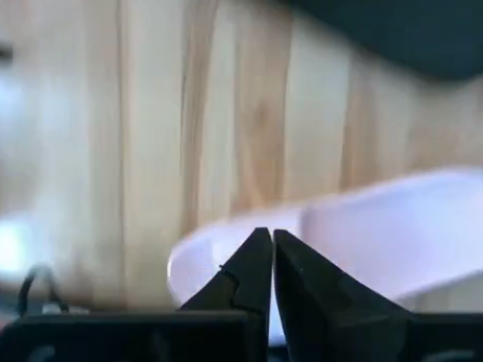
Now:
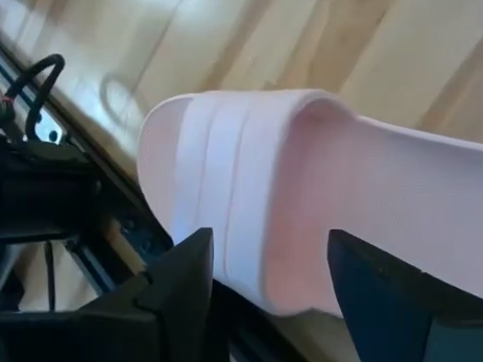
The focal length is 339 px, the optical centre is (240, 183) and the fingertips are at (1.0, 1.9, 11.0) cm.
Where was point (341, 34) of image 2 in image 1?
[265, 151]
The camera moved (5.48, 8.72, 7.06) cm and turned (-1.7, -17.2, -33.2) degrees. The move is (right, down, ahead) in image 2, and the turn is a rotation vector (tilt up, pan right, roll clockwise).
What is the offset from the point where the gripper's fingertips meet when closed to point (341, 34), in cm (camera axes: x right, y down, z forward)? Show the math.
Match in image 1: (265, 151)
Lens distortion: small
Without the rotation = (265, 151) rotated by (1.7, 17.2, 33.2) degrees = (385, 189)
Parallax in y = 189 − 34 = 155 px
Pixels from centre = 189 − 183 = 6 px
Depth = (focal length × move down − pixels from centre × move ahead) / parallax = (339 × 8.72 − 6 × 7.06) / 155 = (2956.08 − 42.36) / 155 = 2913.72 / 155 = 18.8 cm
Right of the camera = (x − centre x) × depth / focal length = (341 − 240) × 18.8 / 339 = 5.6 cm
Down from the camera = (y − centre y) × depth / focal length = (34 − 183) × 18.8 / 339 = -8.3 cm
From the fingertips = (right, down, depth) − fingertips = (5.6, -8.3, 18.8) − (1.0, 1.9, 11.0) = (4.6, -10.2, 7.8) cm
If I closed now, would that point be between the fingertips? no
